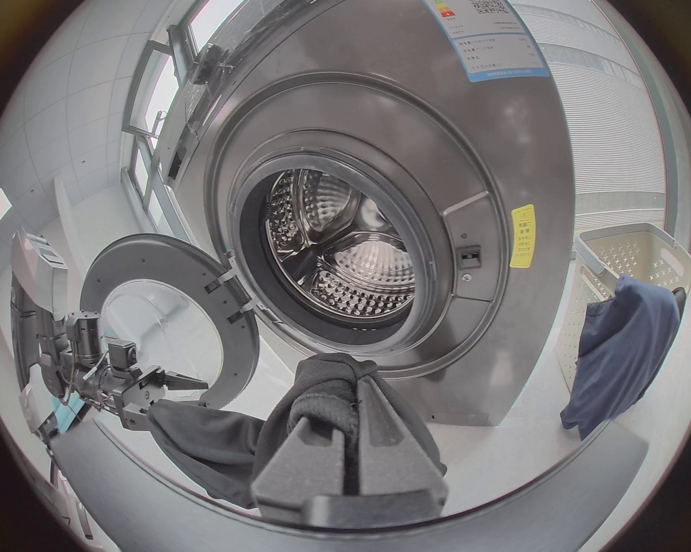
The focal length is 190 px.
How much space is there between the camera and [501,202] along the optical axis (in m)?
0.11

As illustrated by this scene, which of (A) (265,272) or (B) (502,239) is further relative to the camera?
(A) (265,272)

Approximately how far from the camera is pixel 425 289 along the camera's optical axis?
186 mm

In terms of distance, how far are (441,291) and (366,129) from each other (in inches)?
6.57

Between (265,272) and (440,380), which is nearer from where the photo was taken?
(440,380)

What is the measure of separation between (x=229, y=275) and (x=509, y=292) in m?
0.43

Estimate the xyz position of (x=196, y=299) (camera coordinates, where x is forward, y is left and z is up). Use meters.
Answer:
(0.298, 0.287, -0.046)

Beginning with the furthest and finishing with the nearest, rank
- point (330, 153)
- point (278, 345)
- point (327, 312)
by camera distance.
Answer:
point (278, 345) > point (327, 312) > point (330, 153)

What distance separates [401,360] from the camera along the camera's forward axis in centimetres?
27.2

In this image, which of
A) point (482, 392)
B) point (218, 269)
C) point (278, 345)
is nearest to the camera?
point (482, 392)

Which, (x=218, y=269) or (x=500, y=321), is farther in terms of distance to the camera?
(x=218, y=269)

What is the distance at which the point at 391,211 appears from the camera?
0.519ft

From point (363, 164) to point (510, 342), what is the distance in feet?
0.81

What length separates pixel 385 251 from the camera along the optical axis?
0.51 meters

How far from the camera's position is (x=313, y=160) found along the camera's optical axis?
159 millimetres

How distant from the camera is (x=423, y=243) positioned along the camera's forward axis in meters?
0.16

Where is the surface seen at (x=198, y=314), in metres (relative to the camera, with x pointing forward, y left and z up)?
(0.304, 0.290, -0.077)

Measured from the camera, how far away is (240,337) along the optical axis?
350 millimetres

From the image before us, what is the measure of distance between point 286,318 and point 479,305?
32.7 cm

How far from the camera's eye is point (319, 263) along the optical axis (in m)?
0.60

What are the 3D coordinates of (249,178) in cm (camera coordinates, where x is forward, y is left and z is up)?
(20.1, 12.0, 12.1)

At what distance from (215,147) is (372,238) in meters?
0.41

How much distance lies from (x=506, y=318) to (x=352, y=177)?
208 millimetres
